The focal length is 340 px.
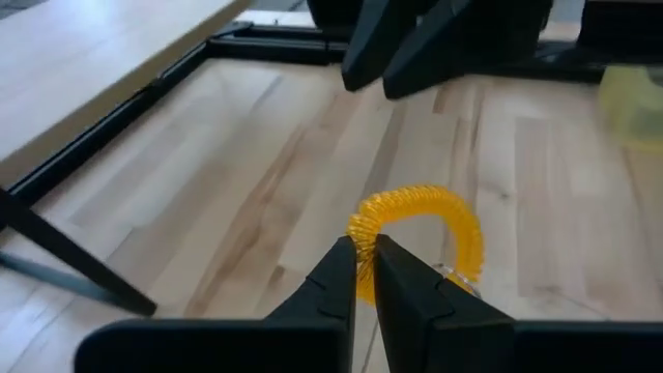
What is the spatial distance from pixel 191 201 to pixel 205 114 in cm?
14.7

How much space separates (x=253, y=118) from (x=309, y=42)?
0.547 feet

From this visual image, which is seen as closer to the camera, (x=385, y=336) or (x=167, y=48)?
(x=385, y=336)

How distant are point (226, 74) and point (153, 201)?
0.796 ft

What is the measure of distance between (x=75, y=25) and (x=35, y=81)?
3.67 inches

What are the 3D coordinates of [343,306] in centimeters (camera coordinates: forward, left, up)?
(6.3, -0.2, -2.2)

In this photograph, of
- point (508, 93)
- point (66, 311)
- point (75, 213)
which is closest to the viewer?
point (66, 311)

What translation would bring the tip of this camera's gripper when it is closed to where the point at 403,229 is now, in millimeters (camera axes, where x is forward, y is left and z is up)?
(167, -47, -14)

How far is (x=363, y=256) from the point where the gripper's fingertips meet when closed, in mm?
11

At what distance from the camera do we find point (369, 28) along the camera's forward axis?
5.20 inches

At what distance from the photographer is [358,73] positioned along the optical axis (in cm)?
13.0

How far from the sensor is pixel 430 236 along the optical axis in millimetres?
269

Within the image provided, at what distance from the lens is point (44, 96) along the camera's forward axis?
0.178 meters

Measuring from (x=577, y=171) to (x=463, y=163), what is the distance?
100 mm

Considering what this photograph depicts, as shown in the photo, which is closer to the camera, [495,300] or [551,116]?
[495,300]

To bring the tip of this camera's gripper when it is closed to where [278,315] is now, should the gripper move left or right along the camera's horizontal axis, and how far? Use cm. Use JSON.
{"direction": "left", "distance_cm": 2.0}

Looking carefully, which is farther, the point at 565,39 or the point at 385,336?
the point at 565,39

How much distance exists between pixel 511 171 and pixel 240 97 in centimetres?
33.1

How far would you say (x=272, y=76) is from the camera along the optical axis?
46.9 cm

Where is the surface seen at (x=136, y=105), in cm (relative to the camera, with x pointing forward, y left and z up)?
(42.6, 25.4, 10.8)

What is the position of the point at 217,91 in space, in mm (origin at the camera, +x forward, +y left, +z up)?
(454, 160, 133)

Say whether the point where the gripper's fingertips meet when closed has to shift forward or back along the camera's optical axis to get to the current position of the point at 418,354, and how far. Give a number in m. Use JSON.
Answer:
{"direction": "back", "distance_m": 0.044}

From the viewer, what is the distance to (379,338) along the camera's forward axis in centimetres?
22.0

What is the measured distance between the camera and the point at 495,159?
0.322 m

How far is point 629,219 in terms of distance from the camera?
26.4 cm

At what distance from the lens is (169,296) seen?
0.253 metres

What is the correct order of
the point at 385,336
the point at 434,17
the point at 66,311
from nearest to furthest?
the point at 385,336 → the point at 434,17 → the point at 66,311
